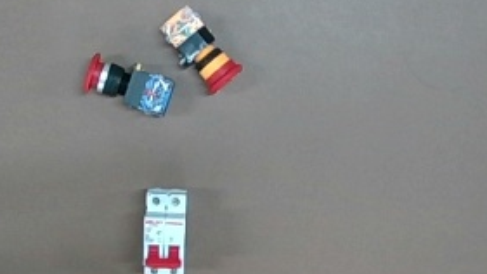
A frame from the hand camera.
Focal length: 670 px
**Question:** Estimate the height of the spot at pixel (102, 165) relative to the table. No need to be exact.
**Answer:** approx. 0cm

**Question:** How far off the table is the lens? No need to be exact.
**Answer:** approx. 63cm

